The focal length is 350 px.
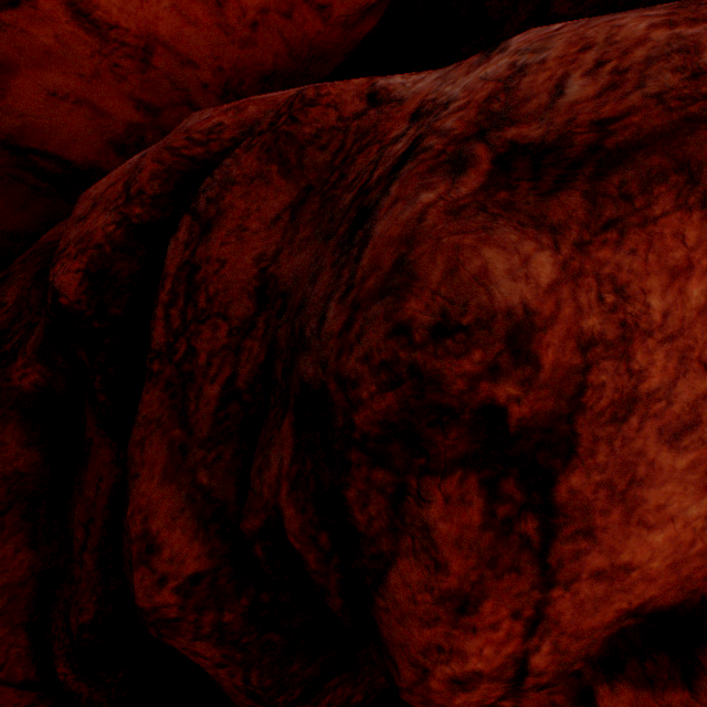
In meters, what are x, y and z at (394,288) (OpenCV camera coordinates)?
(0.16, -0.25, 1.38)

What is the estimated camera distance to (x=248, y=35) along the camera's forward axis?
480 cm

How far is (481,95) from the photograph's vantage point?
78.9 inches

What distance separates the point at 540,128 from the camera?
5.57ft

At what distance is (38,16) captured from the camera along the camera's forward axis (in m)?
4.04

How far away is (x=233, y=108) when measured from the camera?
10.6 feet

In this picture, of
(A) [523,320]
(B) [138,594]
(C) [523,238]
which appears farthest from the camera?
(B) [138,594]

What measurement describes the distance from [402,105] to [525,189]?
1581mm

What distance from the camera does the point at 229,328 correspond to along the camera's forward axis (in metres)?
2.31

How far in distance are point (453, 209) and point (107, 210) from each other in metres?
2.82

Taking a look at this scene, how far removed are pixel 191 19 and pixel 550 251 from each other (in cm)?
567

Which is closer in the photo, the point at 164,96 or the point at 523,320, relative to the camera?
the point at 523,320

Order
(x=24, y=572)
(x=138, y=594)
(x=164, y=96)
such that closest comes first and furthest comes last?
(x=138, y=594) < (x=24, y=572) < (x=164, y=96)

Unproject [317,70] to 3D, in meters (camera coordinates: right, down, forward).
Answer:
(-0.56, -4.45, 5.55)

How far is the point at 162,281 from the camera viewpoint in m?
2.49

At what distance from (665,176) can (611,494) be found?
122cm

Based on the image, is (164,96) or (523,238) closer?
(523,238)

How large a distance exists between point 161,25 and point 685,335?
6.20 metres

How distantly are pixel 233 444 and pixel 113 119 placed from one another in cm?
538

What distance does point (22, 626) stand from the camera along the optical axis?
10.9ft

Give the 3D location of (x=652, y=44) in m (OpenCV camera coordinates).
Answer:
(1.39, -1.44, 1.64)

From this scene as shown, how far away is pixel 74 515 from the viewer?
10.8 feet

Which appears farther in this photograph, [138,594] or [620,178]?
[138,594]
